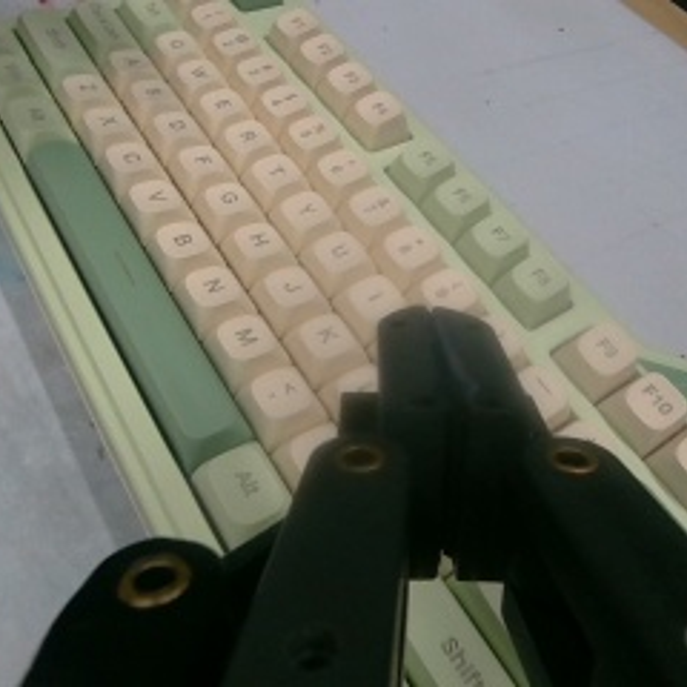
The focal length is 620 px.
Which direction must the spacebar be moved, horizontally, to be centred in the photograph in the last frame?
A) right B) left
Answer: A) right
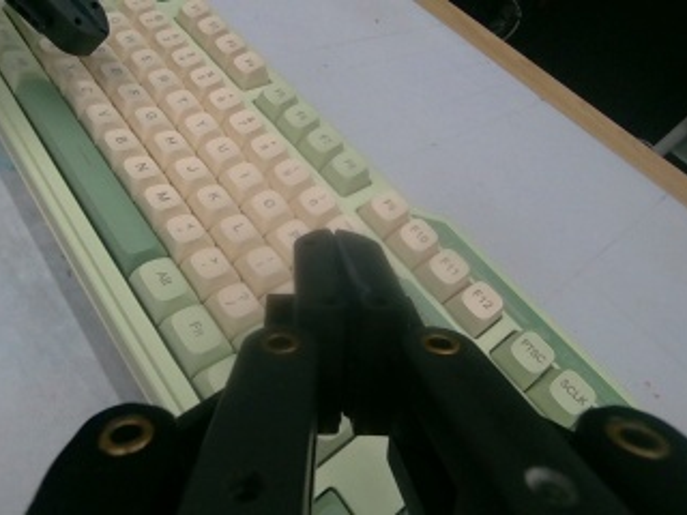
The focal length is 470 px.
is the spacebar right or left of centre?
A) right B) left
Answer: B) left
